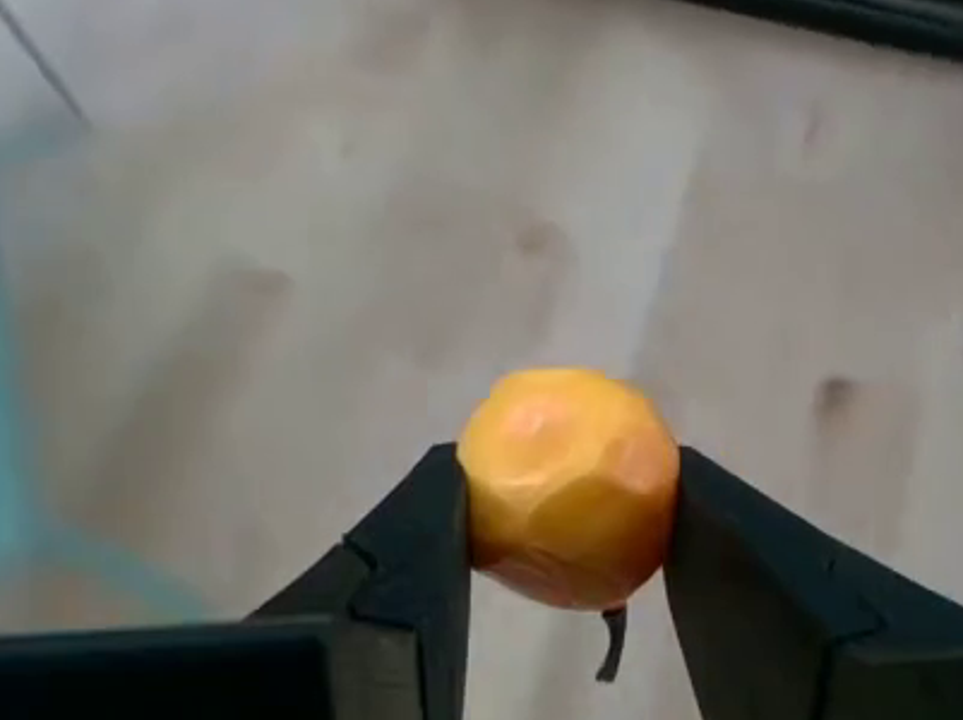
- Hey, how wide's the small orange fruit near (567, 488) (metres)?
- 0.028 m.
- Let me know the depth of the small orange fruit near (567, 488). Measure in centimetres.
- 9.1 cm.
